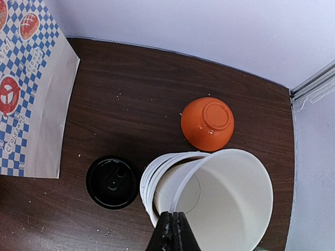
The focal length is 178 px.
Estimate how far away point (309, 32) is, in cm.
26.9
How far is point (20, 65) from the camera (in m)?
0.186
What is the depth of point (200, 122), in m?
0.325
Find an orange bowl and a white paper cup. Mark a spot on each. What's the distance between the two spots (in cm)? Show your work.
Orange bowl: pixel (207, 122), depth ≈ 31.8 cm
White paper cup: pixel (225, 198), depth ≈ 15.5 cm
Offset in the image plane ≈ 7.5 cm
Depth offset = 31.8 − 15.5 = 16.3 cm
Total distance = √(offset in the image plane² + depth offset²) = √(7.5² + 16.3²) = 17.9 cm
